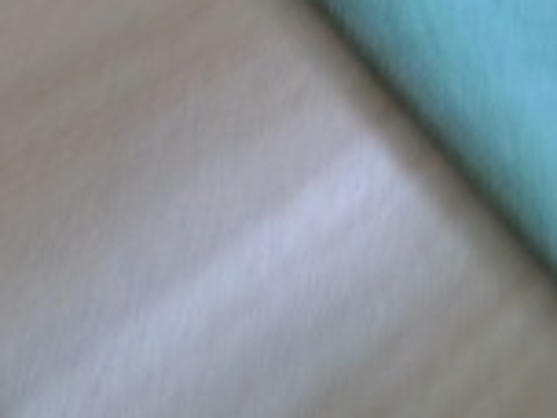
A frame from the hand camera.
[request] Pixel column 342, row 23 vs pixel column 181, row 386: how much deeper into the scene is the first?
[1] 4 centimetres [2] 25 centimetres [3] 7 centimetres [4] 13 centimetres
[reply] 1
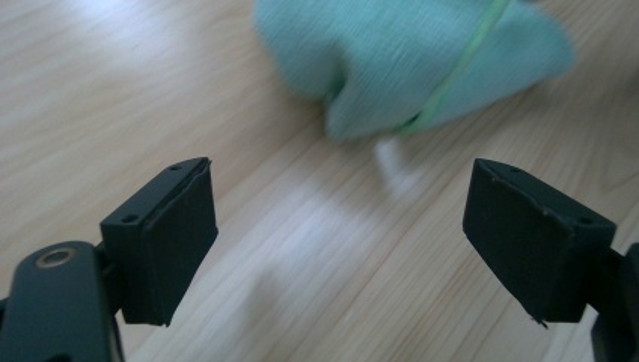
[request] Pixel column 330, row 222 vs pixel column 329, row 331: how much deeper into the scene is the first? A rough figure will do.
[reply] 2 centimetres
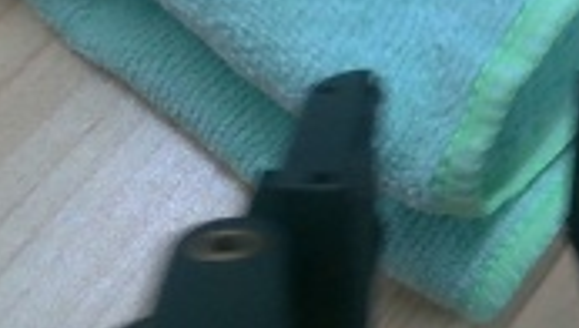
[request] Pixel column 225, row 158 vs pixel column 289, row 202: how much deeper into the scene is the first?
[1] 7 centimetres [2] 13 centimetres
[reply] 1
